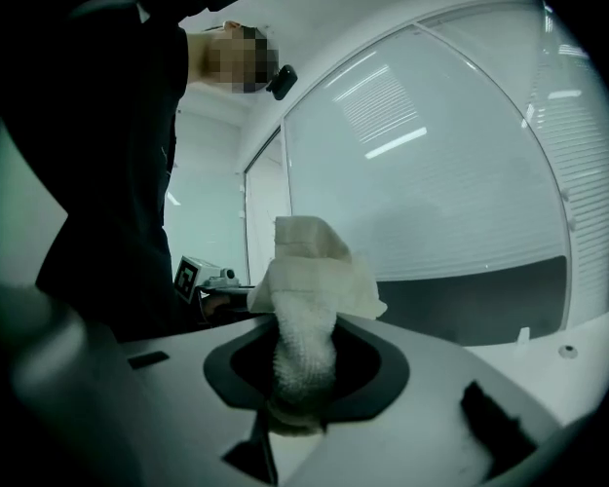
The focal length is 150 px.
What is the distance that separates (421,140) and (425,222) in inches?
12.91

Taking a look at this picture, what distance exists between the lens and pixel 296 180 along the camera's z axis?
0.905 metres

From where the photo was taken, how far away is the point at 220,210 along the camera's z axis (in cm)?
159.5

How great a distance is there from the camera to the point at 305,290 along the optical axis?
0.302ft

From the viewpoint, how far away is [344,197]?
0.673 m

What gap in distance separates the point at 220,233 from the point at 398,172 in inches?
68.39

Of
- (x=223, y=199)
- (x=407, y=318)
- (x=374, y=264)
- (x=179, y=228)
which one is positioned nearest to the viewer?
(x=407, y=318)

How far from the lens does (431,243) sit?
1.382ft

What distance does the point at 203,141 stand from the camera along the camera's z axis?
146.2 centimetres

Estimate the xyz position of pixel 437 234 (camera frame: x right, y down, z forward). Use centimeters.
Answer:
(45.9, -3.1, 40.6)

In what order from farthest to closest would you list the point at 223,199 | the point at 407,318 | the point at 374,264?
1. the point at 223,199
2. the point at 374,264
3. the point at 407,318

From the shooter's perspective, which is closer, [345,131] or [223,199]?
[345,131]

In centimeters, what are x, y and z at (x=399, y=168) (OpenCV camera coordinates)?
(38.0, -30.1, 48.5)

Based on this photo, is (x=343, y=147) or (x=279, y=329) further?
(x=343, y=147)

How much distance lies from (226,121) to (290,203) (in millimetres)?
2002

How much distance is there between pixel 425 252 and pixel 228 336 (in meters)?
0.600

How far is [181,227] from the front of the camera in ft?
4.348

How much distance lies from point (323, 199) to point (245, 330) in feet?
2.481

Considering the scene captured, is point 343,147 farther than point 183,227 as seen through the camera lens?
No

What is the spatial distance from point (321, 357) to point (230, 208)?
1898mm

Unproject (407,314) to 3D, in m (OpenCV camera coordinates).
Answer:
(0.365, 0.253, 0.429)

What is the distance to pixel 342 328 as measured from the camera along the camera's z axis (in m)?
0.080

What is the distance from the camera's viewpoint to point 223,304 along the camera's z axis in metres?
0.190
